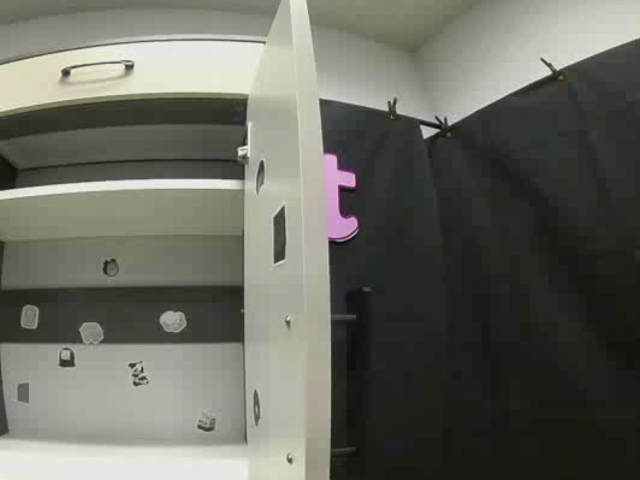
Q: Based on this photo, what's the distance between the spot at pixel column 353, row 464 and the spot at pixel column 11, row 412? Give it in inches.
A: Somewhere around 31.9 inches.
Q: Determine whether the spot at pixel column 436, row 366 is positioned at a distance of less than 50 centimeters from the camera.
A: No
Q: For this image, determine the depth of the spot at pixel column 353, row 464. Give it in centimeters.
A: It's about 79.8 centimeters away.
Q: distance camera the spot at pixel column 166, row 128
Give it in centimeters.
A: 59.9 centimeters.
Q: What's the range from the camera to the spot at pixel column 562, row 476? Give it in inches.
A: The spot at pixel column 562, row 476 sits about 23.1 inches away.
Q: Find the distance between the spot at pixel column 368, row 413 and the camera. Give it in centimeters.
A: Maybe 85.4 centimeters.
